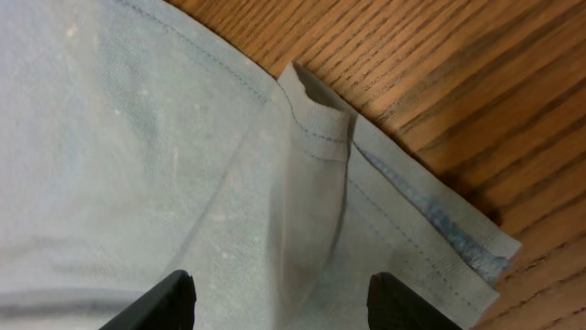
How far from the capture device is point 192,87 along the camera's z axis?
15.5 cm

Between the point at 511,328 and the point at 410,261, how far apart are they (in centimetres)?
4.1

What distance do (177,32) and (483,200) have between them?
0.140 meters

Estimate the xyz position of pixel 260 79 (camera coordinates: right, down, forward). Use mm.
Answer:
(-13, -35, 144)

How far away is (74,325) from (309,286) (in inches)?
6.23

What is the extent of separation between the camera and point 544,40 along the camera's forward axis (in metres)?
0.111

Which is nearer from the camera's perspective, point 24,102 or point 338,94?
point 338,94

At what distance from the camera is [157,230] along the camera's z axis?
0.174 m

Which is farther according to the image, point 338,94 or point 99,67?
point 99,67

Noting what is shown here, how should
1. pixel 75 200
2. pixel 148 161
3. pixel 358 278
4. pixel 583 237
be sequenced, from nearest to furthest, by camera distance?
pixel 583 237
pixel 358 278
pixel 148 161
pixel 75 200

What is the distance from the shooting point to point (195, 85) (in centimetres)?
15.4

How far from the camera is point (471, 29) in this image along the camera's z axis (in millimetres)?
117

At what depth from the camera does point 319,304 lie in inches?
5.82

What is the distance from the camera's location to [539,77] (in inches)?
4.42

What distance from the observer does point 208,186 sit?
16.0 cm

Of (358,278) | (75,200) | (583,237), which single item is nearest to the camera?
(583,237)

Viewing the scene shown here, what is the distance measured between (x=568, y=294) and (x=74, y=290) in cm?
23.7

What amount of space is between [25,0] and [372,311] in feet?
0.743

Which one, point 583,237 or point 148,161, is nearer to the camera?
point 583,237

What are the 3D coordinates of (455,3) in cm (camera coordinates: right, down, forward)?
(5.4, -5.3, 11.7)

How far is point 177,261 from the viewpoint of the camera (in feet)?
0.564

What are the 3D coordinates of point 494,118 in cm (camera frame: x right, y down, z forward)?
(6.7, -1.5, 11.8)

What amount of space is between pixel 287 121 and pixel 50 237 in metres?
0.167
